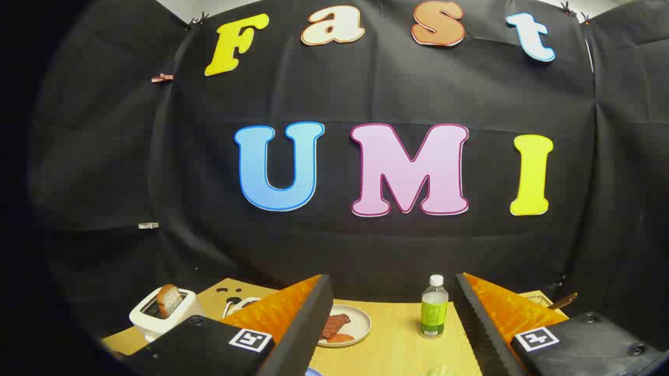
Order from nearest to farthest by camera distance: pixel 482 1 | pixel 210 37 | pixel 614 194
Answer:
1. pixel 614 194
2. pixel 482 1
3. pixel 210 37

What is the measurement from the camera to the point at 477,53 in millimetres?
643

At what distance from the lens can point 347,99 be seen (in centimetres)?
76.4

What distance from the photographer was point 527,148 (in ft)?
2.065

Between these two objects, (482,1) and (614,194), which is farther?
(482,1)

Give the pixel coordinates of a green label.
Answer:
(433, 309)

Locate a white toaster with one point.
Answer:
(153, 320)

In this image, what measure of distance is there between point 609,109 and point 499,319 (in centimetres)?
105.0

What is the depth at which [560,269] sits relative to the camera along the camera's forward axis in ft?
2.036

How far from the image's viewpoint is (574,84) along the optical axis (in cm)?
54.1

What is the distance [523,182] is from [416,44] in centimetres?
64.6

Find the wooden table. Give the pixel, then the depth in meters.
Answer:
(392, 359), 0.440 meters

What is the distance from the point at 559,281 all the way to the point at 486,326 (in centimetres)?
101.6

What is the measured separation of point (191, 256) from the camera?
0.980 metres

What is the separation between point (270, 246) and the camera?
86.9cm

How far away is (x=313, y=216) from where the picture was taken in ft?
2.674

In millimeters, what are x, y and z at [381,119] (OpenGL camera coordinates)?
(137, 241, -741)

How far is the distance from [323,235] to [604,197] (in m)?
1.008

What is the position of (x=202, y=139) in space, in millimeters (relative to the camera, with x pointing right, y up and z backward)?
(-548, 208, -916)
